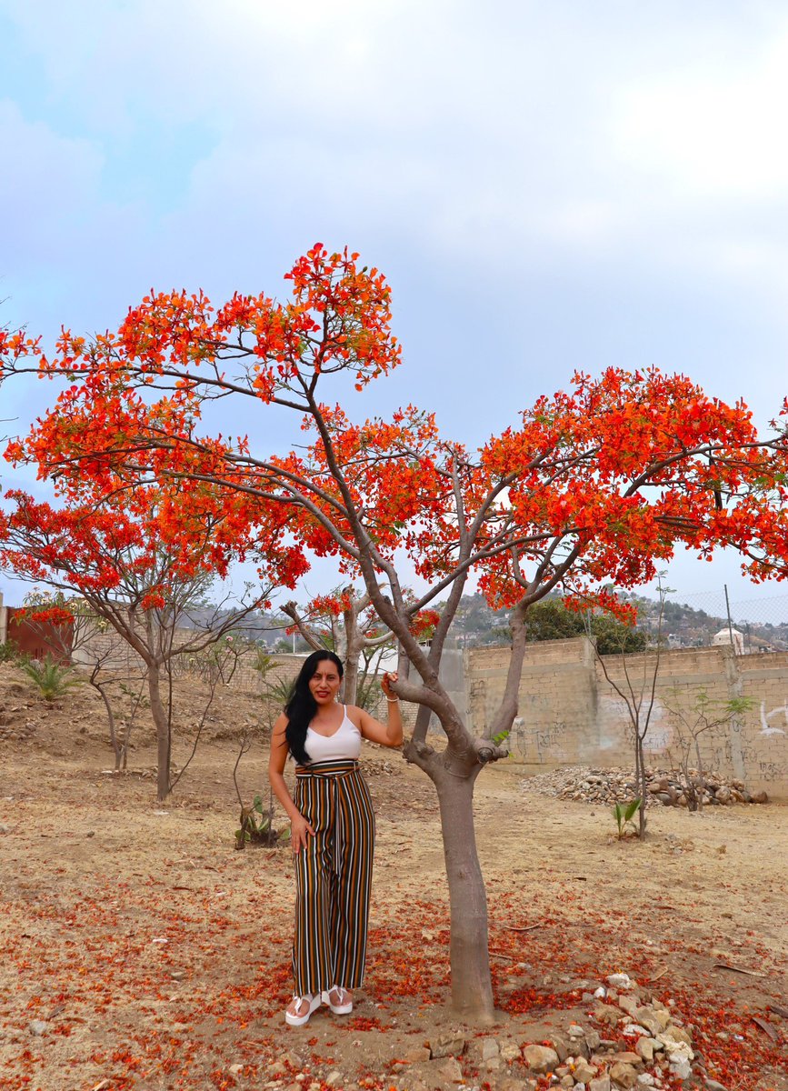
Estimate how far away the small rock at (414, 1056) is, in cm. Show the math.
Edge pixels: (402, 1059), (431, 1053)
True span ≈ 11.1 cm
Span in the image = sqrt((431 - 402)^2 + (1059 - 1053)^2) = 30 px
Focal length ≈ 810 px
Distance = focal length * true span / span in the image = 810 * 11.1 / 30 = 299.7 cm
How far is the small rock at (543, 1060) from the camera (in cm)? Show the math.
Edge pixels: (523, 1058), (558, 1058)
True span ≈ 13.0 cm
Span in the image = 558 - 523 = 35 px
Distance = focal length * true span / span in the image = 810 * 13.0 / 35 = 300.9 cm
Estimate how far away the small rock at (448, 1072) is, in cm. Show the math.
Edge pixels: (429, 1064), (460, 1064)
True span ≈ 11.3 cm
Span in the image = 460 - 429 = 31 px
Distance = focal length * true span / span in the image = 810 * 11.3 / 31 = 295.3 cm
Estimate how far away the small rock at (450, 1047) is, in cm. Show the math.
Edge pixels: (428, 1047), (466, 1044)
True span ≈ 14.6 cm
Span in the image = sqrt((466 - 428)^2 + (1047 - 1044)^2) = 38 px
Distance = focal length * true span / span in the image = 810 * 14.6 / 38 = 311.2 cm
